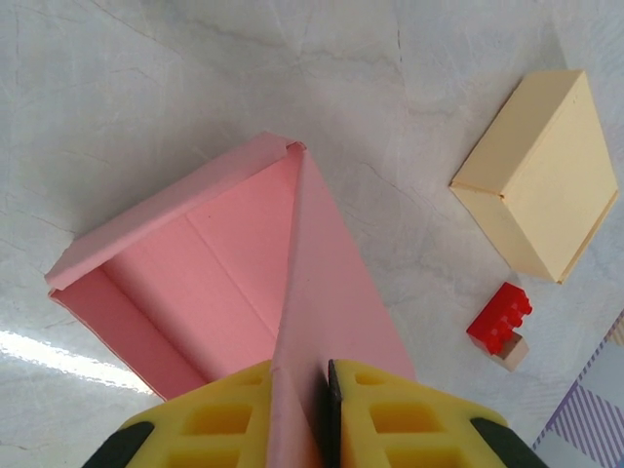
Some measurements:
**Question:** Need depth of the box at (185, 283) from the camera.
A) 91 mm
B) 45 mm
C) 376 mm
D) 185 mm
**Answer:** D) 185 mm

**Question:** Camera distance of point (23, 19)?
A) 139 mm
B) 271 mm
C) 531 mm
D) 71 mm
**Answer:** A) 139 mm

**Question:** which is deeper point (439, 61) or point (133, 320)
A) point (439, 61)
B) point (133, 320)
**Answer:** A) point (439, 61)

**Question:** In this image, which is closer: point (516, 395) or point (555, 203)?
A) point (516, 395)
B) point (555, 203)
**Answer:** B) point (555, 203)

